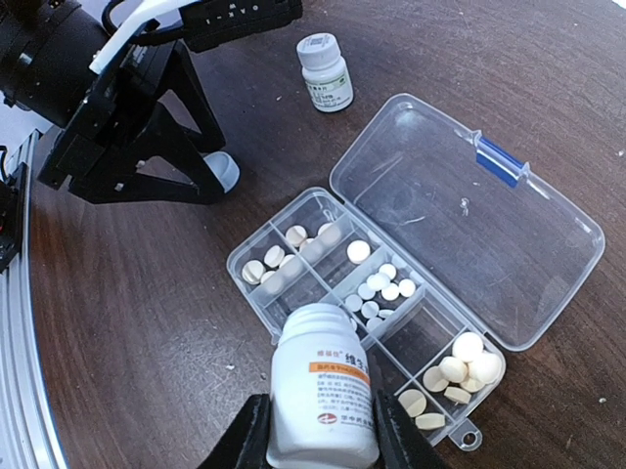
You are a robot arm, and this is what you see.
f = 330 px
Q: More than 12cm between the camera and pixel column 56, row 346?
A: yes
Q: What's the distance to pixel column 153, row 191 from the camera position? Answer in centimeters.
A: 16.7cm
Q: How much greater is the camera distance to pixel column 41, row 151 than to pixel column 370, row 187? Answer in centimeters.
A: 18.0cm
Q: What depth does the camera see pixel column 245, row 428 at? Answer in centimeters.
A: 7.1cm
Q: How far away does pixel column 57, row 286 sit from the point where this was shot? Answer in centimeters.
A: 21.8cm
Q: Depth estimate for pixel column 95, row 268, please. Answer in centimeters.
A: 21.3cm
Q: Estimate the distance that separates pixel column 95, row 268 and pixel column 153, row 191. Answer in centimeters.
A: 10.3cm
